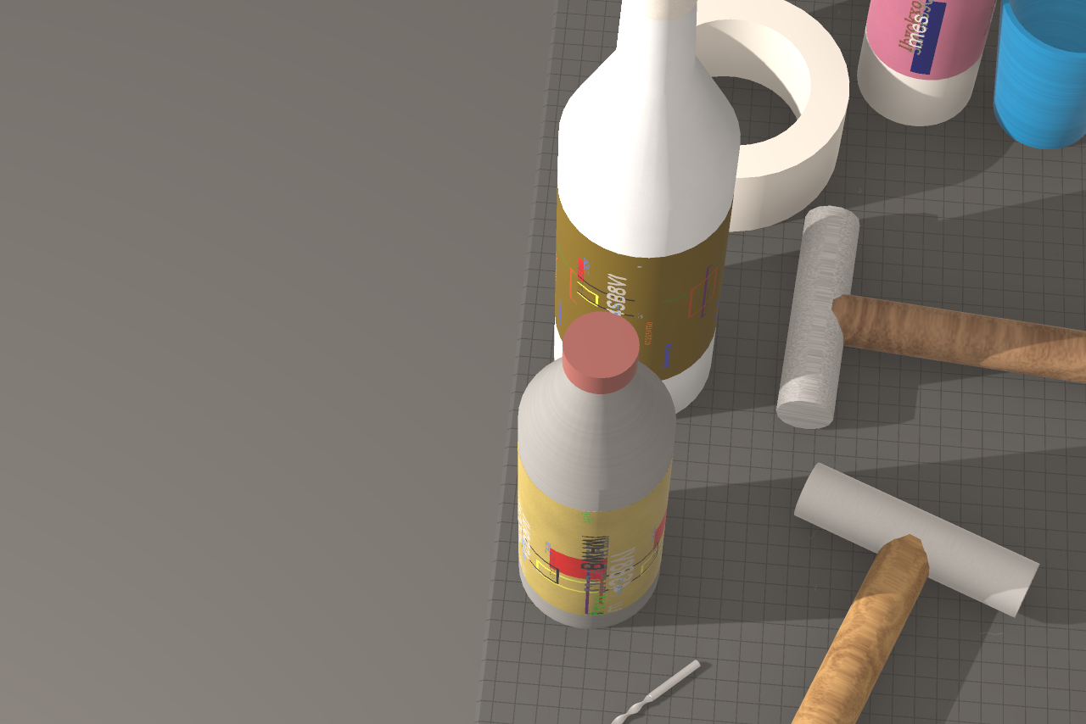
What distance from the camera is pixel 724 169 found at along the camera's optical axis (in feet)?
3.356

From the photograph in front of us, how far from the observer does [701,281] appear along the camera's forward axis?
1.083 meters

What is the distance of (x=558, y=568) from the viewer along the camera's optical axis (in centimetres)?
107.9

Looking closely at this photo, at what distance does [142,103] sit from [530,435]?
4.221 feet

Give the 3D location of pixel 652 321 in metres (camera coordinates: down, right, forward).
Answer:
(-0.018, 0.048, 1.095)

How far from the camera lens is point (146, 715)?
6.344ft

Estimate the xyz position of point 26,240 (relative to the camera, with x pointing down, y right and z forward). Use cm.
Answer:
(-10.5, -44.7, 214.7)

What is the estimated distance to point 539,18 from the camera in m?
2.268

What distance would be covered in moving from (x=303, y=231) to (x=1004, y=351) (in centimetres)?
107.3

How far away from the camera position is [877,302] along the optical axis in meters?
1.185

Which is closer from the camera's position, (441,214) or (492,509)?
(492,509)

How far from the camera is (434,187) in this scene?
2.176 m

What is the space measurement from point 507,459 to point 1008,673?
0.821ft

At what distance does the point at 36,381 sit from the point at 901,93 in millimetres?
1041

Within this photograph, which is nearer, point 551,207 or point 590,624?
point 590,624

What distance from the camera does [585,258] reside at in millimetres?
1068

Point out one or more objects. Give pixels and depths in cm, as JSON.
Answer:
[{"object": "bottle", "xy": [594, 476], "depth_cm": 100.0}]

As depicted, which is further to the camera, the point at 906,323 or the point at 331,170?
the point at 331,170
